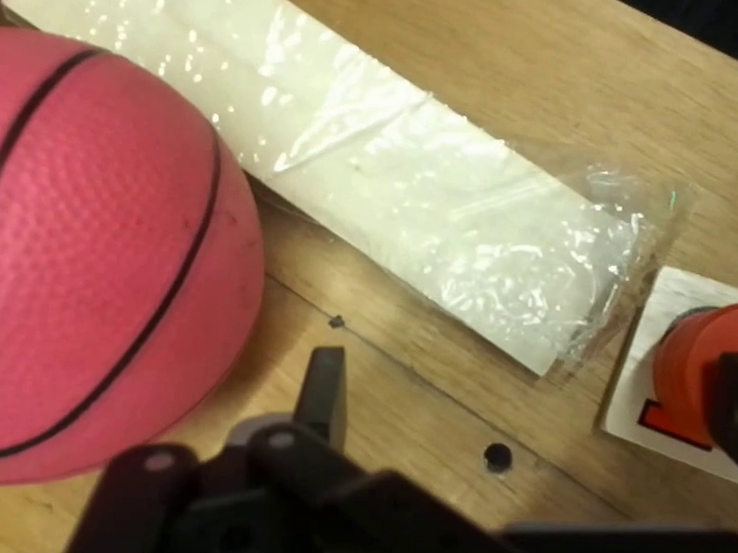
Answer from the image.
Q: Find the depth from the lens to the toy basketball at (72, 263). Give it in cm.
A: Its depth is about 14.2cm.
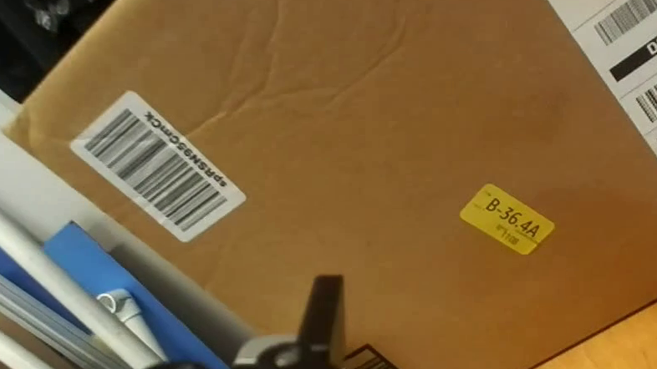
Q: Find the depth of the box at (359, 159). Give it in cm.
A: Its depth is about 30.6cm.
